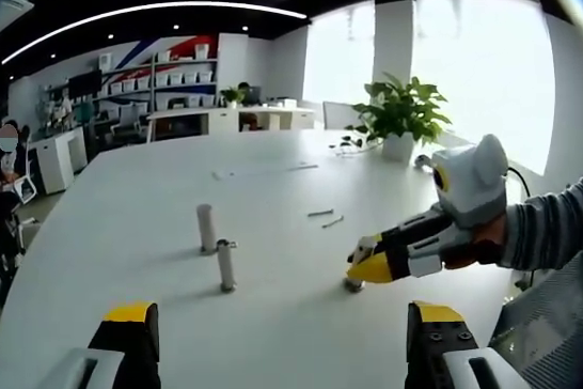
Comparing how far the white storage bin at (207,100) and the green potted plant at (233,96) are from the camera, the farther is the white storage bin.
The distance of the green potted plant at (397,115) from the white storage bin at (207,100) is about 4678 mm.
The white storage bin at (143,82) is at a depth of 3668 mm.
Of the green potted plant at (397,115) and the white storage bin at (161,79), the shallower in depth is the green potted plant.
